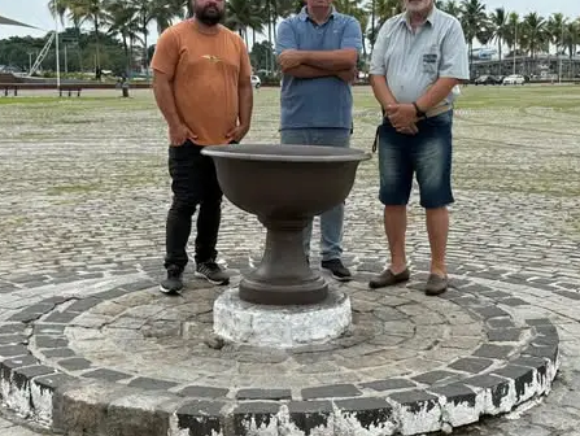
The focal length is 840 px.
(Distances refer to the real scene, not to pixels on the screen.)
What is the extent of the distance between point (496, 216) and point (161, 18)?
6929cm

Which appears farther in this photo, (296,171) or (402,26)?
(402,26)

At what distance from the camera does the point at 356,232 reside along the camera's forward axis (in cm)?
779

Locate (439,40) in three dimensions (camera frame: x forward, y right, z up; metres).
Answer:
(4.87, 0.88, 1.05)

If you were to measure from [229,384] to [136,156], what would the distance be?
1235 centimetres

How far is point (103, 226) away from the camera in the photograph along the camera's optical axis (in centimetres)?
826

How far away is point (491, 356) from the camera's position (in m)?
3.77

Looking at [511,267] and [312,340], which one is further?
[511,267]

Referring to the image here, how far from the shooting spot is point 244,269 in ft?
19.1

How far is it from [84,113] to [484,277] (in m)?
27.1

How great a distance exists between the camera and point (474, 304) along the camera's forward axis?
4696 millimetres

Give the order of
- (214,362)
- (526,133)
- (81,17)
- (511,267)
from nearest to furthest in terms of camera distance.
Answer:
(214,362) → (511,267) → (526,133) → (81,17)

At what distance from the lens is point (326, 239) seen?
5.58 meters

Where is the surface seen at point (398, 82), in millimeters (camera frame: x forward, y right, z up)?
(4954, 653, 813)

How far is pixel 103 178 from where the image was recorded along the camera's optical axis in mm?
12175

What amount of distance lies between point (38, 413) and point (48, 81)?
2885 inches

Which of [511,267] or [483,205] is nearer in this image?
[511,267]

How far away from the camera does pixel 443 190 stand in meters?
5.01

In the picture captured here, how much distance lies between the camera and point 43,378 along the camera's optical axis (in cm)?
354

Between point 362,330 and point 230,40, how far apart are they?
2058mm

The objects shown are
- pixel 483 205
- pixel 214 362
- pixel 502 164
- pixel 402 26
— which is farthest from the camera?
pixel 502 164

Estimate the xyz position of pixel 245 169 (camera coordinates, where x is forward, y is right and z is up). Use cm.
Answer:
(399, -21, 23)

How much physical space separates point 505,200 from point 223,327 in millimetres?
6439
